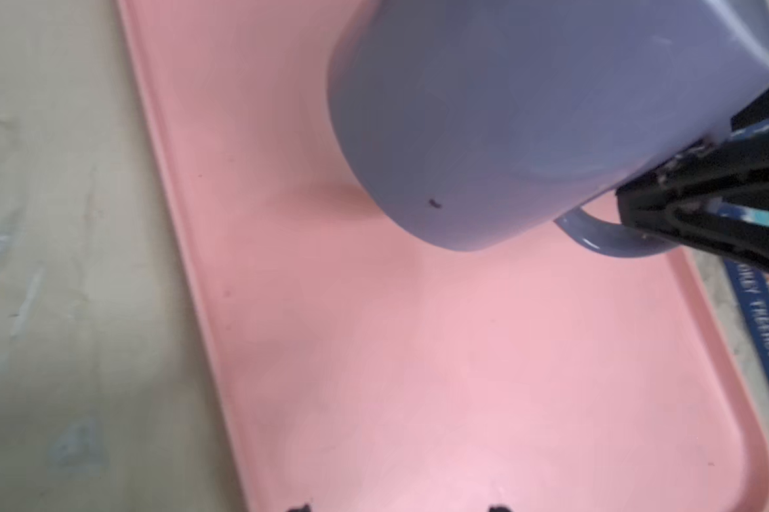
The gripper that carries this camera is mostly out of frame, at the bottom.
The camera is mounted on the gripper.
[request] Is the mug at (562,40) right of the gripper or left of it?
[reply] Right.
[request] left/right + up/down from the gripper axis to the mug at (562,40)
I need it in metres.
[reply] Right: 0.034 metres, then up: 0.081 metres.
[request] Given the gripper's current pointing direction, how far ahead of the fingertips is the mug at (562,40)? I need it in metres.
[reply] ~0.032 metres.
